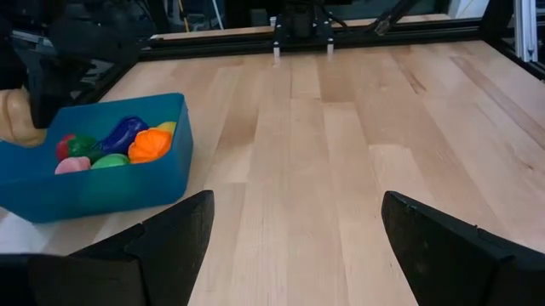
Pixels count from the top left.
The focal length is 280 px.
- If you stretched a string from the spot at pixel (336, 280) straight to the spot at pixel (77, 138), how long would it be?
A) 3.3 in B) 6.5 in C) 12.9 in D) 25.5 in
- C) 12.9 in
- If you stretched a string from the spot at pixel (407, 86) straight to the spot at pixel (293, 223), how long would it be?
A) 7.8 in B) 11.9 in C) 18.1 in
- B) 11.9 in
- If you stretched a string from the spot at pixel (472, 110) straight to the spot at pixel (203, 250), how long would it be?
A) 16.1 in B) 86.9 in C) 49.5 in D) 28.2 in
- A) 16.1 in
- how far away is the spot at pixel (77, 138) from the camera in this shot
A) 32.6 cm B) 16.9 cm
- A) 32.6 cm
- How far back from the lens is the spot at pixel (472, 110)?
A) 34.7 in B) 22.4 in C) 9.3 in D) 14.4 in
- D) 14.4 in
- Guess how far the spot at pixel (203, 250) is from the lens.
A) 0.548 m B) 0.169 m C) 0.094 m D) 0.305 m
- C) 0.094 m
